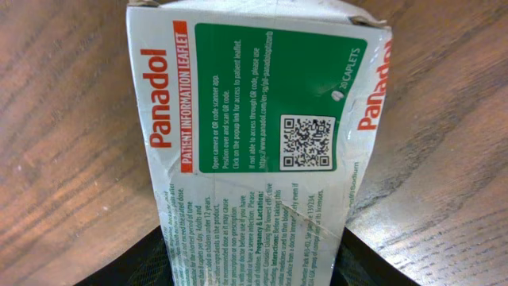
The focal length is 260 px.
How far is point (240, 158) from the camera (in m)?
0.061
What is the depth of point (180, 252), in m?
0.068
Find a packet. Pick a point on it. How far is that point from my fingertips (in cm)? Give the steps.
Where the fingertips would meet: at (251, 236), depth ≈ 9.5 cm
Packet: at (259, 74), depth ≈ 5.6 cm
Ahead = object depth - fingertip depth = 5.6 - 9.5 = -3.9 cm
Right of the fingertips ≈ 0.2 cm
Down from the fingertips ≈ -5.0 cm
Distance = sqrt(ahead^2 + right^2 + down^2) = sqrt((-3.9)^2 + 0.2^2 + (-5.0)^2) = 6.3 cm
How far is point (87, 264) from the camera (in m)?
0.117
